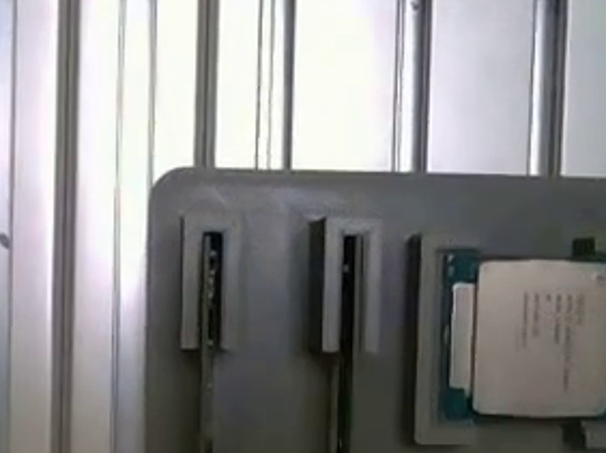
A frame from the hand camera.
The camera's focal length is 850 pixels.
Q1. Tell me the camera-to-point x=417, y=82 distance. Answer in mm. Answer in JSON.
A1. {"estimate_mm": 263}

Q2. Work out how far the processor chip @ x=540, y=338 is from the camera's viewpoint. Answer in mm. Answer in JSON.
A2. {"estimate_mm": 237}

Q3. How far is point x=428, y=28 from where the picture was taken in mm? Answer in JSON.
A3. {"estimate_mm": 264}

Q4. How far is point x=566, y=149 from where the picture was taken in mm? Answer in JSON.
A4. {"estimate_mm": 266}

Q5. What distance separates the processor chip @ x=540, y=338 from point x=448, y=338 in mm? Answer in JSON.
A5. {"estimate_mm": 24}

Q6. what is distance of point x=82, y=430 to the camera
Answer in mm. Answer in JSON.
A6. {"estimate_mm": 237}

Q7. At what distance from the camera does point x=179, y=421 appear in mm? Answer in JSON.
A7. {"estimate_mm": 235}

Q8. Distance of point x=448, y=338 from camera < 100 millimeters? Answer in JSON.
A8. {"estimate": false}

